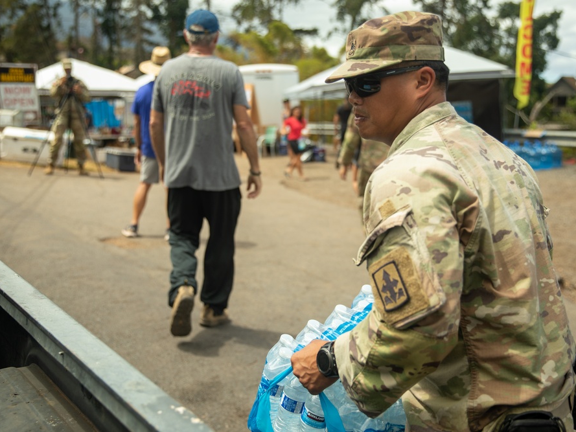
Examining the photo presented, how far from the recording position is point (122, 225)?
8.60 m

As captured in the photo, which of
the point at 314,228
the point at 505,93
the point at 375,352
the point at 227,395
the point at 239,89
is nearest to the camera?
the point at 375,352

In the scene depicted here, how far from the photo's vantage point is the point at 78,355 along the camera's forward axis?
62.6 inches

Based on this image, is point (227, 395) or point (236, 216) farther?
point (236, 216)

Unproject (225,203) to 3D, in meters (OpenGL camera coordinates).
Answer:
(-0.48, 0.10, -4.67)

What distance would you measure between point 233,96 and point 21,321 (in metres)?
2.93

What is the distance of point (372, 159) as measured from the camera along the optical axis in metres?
6.16

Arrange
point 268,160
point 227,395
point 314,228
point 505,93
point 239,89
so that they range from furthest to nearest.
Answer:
1. point 505,93
2. point 268,160
3. point 314,228
4. point 239,89
5. point 227,395

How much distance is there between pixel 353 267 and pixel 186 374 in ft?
9.84

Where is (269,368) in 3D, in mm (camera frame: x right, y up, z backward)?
(-64, -520, -2083)

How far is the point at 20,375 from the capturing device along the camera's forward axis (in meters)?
2.15

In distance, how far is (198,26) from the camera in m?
4.51

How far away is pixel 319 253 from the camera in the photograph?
7.32 meters

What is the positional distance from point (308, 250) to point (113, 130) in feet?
48.4

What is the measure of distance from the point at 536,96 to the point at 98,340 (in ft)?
154

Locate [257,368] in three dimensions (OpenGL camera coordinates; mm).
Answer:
(-208, -1042, -4154)

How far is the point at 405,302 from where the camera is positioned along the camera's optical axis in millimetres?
1470

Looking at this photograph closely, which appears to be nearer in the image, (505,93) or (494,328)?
(494,328)

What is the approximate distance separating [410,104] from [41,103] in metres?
22.7

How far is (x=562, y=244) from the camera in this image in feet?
26.1

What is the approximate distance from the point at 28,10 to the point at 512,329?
55.5 meters

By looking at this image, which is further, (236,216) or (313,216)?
(313,216)

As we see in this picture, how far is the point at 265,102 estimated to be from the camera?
948 inches
